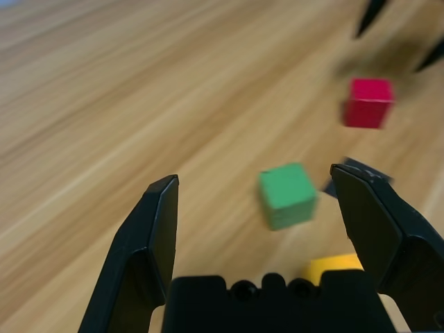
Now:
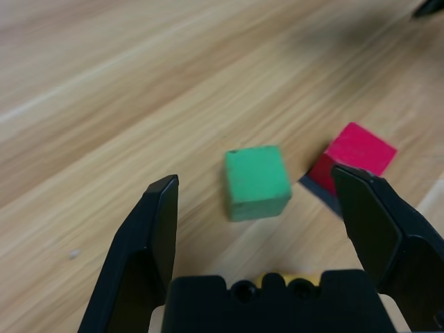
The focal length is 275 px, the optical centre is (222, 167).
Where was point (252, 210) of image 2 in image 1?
[288, 217]
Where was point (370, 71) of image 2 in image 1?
hidden
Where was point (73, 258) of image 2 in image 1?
hidden
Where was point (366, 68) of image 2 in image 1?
hidden
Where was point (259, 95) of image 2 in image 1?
[278, 127]
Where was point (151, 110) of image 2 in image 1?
[192, 153]
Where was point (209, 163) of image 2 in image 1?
[245, 187]
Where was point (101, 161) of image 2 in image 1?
hidden
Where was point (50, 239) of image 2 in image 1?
hidden
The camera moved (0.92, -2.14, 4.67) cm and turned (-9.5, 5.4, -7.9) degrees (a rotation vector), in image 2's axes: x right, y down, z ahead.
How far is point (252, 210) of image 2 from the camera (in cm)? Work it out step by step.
Match in image 1: (288, 217)
Lens distortion: small
Without the rotation = (288, 217) rotated by (9.5, -5.4, 7.9) degrees = (256, 177)
Parallax in y = 177 - 210 = -33 px
Pixels from centre = 177 - 167 = 10 px
Depth = (focal length * move down - pixels from centre * move ahead) / parallax = (275 * (-2.14) - 10 * 4.67) / (-33) = (-588.5 - 46.7) / (-33) = -635.2 / (-33) = 19.2 cm
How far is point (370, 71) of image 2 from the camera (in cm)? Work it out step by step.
Match in image 1: hidden, so can't triangulate
Depth ≈ 29.5 cm
